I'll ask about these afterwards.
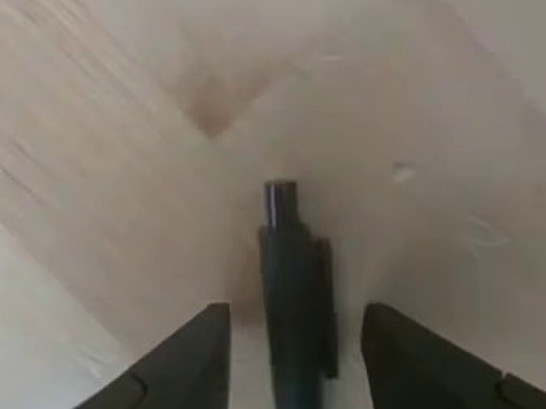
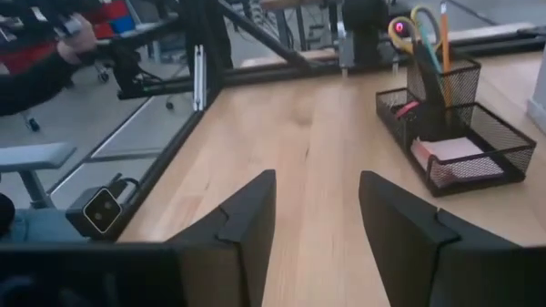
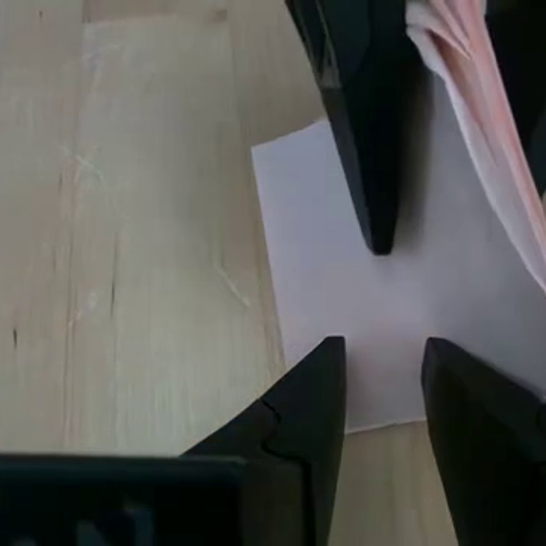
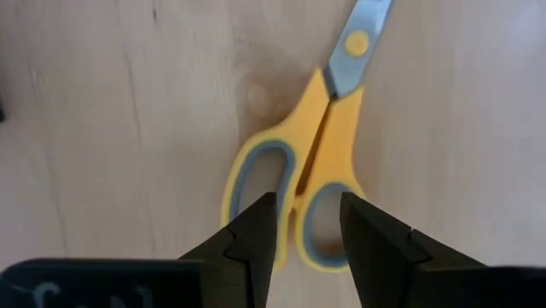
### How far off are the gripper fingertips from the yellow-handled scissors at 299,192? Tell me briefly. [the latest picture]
It measures 1.6 cm.

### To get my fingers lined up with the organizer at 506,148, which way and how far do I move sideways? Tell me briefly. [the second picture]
Something like 23.4 cm right.

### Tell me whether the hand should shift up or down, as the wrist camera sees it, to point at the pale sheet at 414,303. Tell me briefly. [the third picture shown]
Go up to aim at the pale sheet at 414,303.

